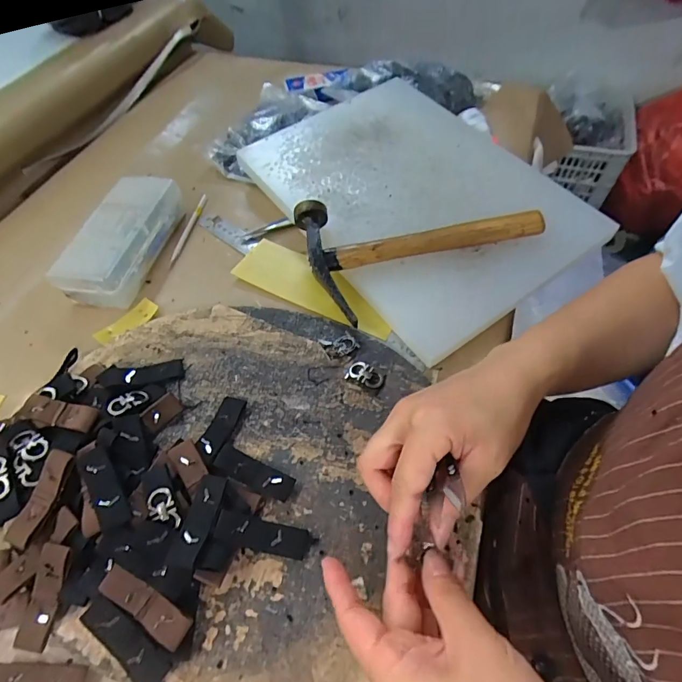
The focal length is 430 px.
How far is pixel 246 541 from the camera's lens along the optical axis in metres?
0.29

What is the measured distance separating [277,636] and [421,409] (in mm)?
170

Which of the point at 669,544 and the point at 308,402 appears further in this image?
the point at 308,402

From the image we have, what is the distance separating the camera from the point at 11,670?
0.899 ft

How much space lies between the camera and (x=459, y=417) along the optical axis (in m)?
0.24

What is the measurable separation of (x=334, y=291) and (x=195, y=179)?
315mm

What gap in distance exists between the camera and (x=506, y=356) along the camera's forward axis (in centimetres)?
28.4

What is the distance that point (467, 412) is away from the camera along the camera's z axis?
245 mm

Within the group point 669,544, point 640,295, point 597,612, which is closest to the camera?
point 669,544

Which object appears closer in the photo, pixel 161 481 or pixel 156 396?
pixel 161 481

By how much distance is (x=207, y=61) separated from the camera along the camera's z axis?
0.93 m

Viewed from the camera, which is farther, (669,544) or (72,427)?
(72,427)

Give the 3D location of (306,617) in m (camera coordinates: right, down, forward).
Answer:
(-0.022, 0.176, 0.275)

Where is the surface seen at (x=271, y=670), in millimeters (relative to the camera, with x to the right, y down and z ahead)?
(-42, 199, 261)

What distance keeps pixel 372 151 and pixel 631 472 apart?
44.5cm

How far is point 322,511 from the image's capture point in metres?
0.31

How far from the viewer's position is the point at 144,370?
38.6cm

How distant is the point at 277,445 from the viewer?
34.3 centimetres

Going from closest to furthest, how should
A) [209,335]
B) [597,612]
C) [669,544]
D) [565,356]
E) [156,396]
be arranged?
1. [669,544]
2. [597,612]
3. [565,356]
4. [156,396]
5. [209,335]

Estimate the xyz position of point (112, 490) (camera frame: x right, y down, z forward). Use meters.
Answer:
(-0.156, 0.102, 0.295)

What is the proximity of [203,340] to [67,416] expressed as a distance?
12.4 centimetres

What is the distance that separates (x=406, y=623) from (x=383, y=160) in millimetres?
469

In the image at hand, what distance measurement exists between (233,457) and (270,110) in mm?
541
